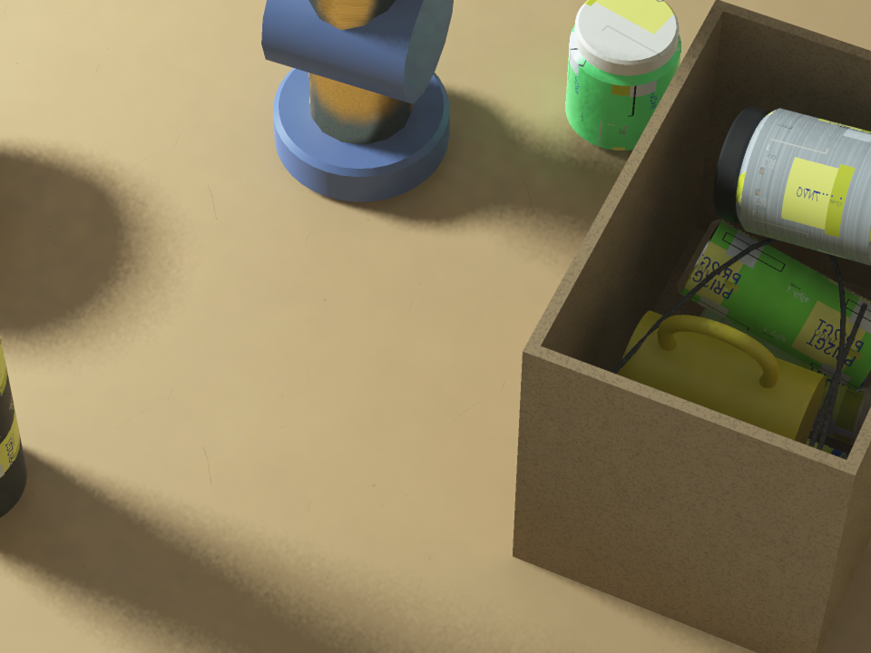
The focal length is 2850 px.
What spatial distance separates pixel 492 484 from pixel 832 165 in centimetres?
31.1

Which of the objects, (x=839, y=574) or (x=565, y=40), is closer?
(x=839, y=574)

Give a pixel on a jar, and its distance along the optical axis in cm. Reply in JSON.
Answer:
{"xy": [620, 68], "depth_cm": 192.3}

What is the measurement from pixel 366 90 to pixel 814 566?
46.0 cm

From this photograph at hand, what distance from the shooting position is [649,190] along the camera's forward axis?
5.758ft

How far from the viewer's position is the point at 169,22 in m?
2.065

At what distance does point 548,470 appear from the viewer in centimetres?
170.2

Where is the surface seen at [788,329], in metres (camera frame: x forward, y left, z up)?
(1.753, -0.217, -0.002)

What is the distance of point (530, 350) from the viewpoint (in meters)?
1.620

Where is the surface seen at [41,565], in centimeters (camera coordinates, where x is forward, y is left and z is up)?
(179.1, 24.7, -15.0)

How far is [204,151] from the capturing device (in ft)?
6.537

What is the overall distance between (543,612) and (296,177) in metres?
0.381

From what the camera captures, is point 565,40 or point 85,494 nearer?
point 85,494

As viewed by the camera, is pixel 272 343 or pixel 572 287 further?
pixel 272 343

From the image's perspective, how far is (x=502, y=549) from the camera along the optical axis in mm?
1799

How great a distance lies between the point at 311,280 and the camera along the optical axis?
75.80 inches

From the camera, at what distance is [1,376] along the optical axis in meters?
1.724

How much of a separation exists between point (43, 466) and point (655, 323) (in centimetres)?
41.2
